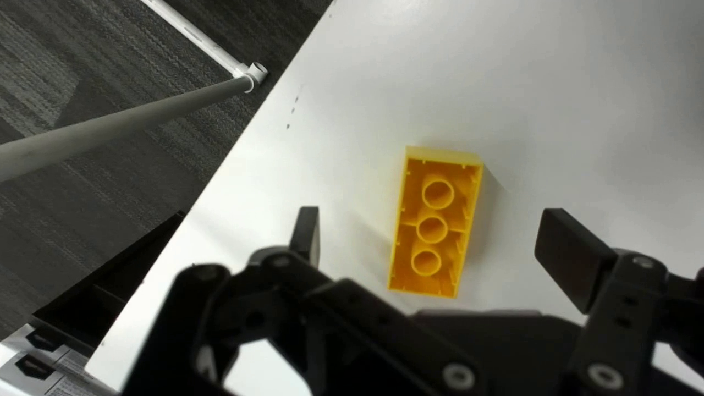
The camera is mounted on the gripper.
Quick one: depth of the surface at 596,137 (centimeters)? 17.2
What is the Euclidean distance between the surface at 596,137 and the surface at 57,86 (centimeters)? 122.9
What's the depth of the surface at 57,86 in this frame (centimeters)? 102.2
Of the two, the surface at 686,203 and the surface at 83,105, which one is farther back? surface at 83,105
